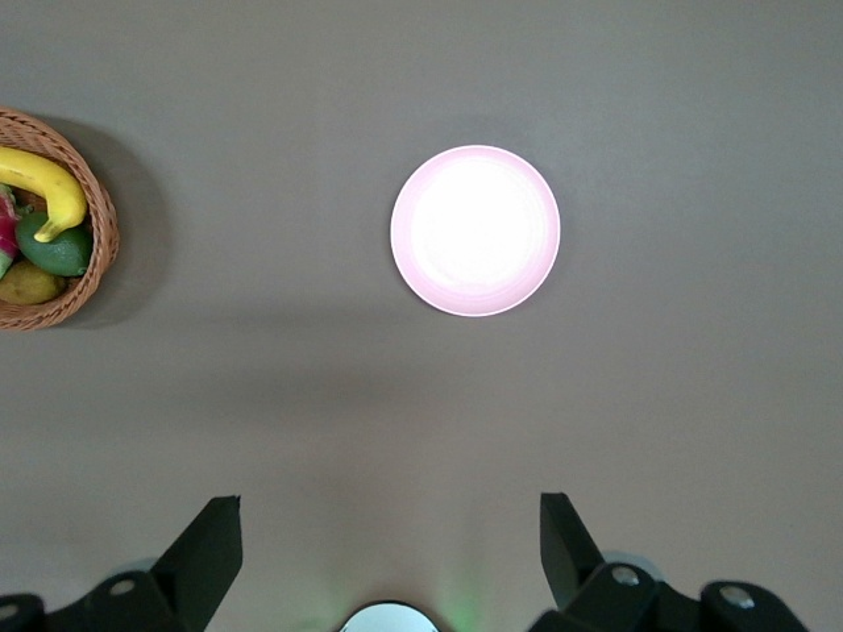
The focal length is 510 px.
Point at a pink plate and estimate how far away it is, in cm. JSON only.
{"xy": [476, 232], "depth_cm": 61.1}
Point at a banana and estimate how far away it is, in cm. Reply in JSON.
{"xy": [38, 186], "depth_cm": 56.0}
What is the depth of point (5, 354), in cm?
65.5
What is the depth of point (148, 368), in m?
0.656
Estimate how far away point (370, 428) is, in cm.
66.6
